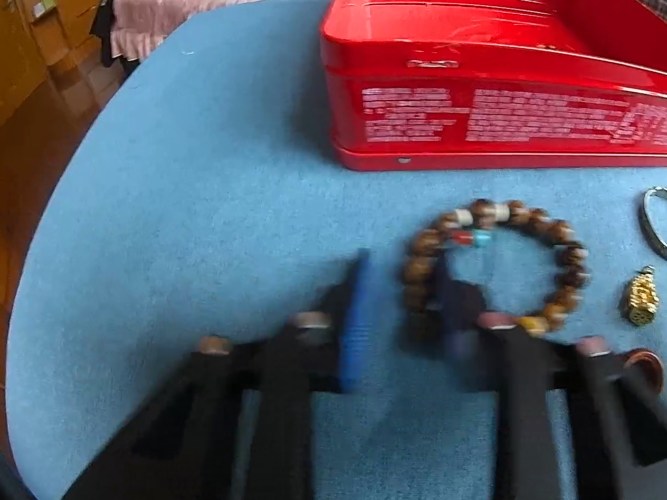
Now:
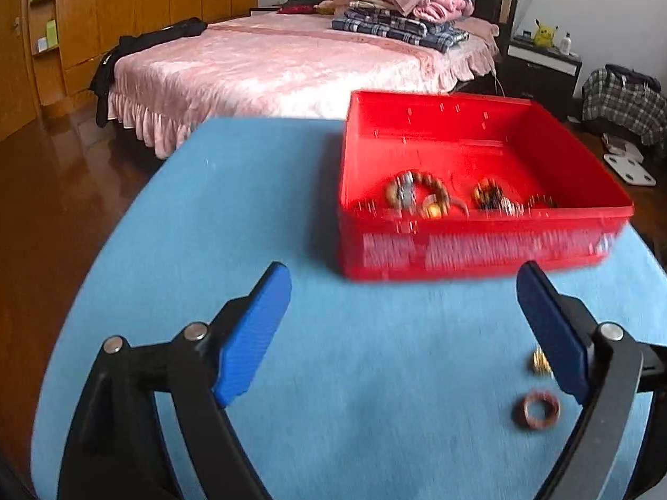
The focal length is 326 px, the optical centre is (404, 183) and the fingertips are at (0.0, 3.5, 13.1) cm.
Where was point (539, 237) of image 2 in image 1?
[632, 111]
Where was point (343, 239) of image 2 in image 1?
[335, 101]
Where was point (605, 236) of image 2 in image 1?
out of view
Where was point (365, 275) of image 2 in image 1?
[371, 156]
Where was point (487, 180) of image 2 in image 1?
[541, 44]
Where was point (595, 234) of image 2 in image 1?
out of view
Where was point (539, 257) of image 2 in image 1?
[626, 141]
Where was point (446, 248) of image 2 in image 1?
[502, 111]
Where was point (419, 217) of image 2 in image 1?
[459, 45]
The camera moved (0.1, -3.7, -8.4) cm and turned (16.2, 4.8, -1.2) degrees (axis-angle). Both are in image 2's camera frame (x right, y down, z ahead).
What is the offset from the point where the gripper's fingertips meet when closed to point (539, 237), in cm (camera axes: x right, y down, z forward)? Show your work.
In image 1: (632, 111)
Lens distortion: too large to triangulate
Depth by eye ~ 22.5 cm
Right of the camera ~ 10.1 cm
Down from the camera ~ 4.1 cm
Offset = (right, down, depth) - fingertips = (10.1, 4.1, 22.5) - (0.0, 3.5, 13.1) = (10.1, 0.6, 9.4) cm
Between the fingers? no
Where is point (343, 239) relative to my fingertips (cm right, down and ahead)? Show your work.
In image 1: (335, 101)
Lens distortion: too large to triangulate
Depth by eye ~ 21.4 cm
Right of the camera ~ -4.1 cm
Down from the camera ~ 3.8 cm
Offset = (right, down, depth) - fingertips = (-4.1, 3.8, 21.4) - (0.0, 3.5, 13.1) = (-4.1, 0.3, 8.3) cm
Between the fingers? no
